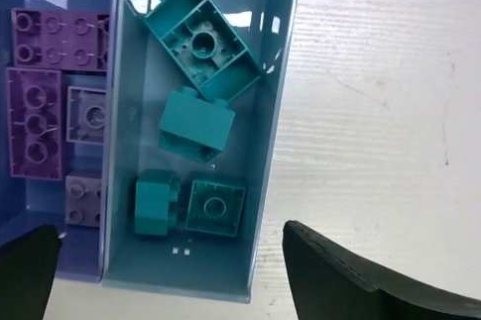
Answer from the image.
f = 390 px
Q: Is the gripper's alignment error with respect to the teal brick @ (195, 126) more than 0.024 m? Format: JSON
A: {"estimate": false}
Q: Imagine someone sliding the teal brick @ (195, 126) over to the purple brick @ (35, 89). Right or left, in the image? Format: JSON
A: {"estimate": "left"}
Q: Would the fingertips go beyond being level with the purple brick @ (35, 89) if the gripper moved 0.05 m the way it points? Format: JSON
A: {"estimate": false}
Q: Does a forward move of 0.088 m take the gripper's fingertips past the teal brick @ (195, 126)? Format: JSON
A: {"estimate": true}
